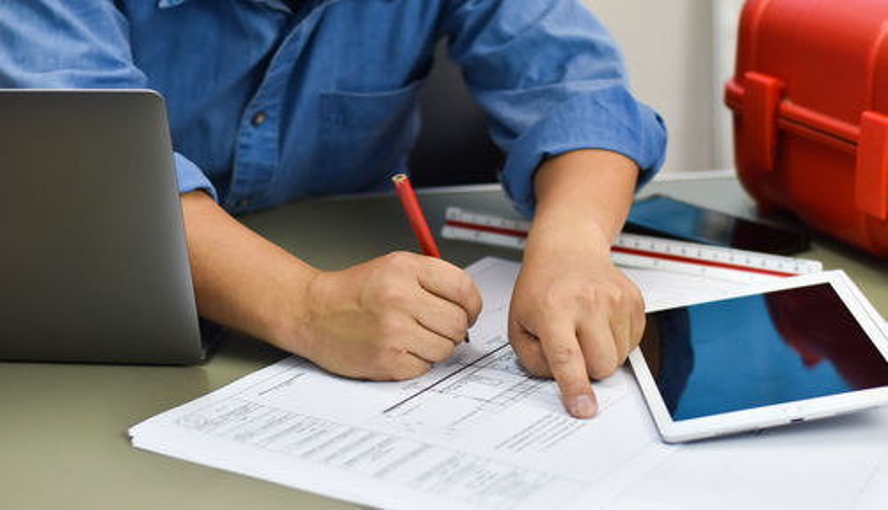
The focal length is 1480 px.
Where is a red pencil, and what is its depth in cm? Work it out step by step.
Pixel: (416, 217)
Opposite edges: (396, 175), (467, 340)
Size in pixels = sqrt((467 - 396)^2 + (340 - 175)^2) = 180 px
Actual size: about 12.2 cm
Distance from the camera = focal length * actual size / size in pixels = 1480 * 12.2 / 180 = 100.3 cm
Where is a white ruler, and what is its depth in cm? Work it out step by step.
Pixel: (636, 249)
Opposite edges: (444, 224), (817, 270)
Size in pixels = sqrt((817 - 444)^2 + (270 - 224)^2) = 376 px
Actual size: about 29.3 cm
Distance from the camera = focal length * actual size / size in pixels = 1480 * 29.3 / 376 = 115.3 cm
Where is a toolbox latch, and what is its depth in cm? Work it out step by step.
Pixel: (761, 118)
Opposite edges: (761, 73), (762, 169)
Size in pixels = sqrt((762 - 761)^2 + (169 - 73)^2) = 96 px
Actual size: about 7.9 cm
Distance from the camera = focal length * actual size / size in pixels = 1480 * 7.9 / 96 = 121.8 cm
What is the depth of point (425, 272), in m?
0.979
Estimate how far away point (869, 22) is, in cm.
109.1
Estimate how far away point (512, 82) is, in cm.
124.9
